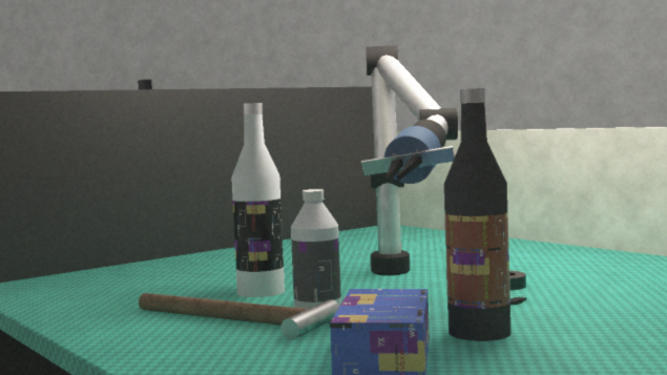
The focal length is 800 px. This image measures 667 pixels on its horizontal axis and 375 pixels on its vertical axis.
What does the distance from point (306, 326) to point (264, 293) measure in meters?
0.248

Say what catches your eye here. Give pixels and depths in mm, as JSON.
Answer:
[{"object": "box", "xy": [380, 335], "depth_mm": 831}, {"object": "hammer", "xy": [245, 312], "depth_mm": 1082}, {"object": "bottle", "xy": [477, 232], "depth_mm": 956}]

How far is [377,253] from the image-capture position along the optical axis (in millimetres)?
1395

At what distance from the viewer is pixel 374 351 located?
2.733ft

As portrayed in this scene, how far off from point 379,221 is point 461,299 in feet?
1.405

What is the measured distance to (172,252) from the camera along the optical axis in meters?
1.651

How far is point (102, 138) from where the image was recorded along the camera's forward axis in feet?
5.062

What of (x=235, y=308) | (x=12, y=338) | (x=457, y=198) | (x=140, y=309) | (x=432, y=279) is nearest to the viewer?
(x=457, y=198)

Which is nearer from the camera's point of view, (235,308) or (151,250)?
(235,308)

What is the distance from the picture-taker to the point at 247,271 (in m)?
1.244

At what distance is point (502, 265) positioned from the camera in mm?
968

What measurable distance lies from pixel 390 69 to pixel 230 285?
461 mm

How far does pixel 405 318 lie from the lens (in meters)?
0.842

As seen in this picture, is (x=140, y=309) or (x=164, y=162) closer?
(x=140, y=309)

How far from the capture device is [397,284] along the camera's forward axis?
4.287ft

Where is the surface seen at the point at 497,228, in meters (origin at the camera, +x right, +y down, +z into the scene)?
(0.194, 0.048, 0.960)

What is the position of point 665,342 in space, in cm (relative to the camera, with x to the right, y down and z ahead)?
(38.0, 17.8, 93.8)

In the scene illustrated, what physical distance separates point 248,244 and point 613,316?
1.749ft
